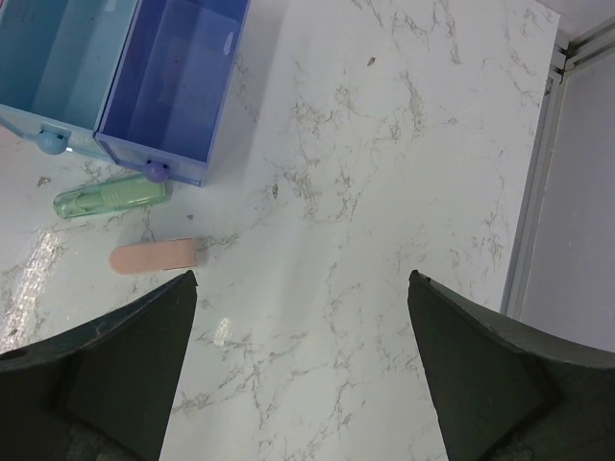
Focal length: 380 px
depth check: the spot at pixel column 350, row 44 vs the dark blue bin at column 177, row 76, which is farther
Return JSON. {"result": "spot at pixel column 350, row 44"}
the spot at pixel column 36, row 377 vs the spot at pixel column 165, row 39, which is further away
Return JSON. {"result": "spot at pixel column 165, row 39"}
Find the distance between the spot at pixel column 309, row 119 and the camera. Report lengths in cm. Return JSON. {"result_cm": 36.9}
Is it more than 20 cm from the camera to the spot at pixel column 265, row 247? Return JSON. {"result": true}
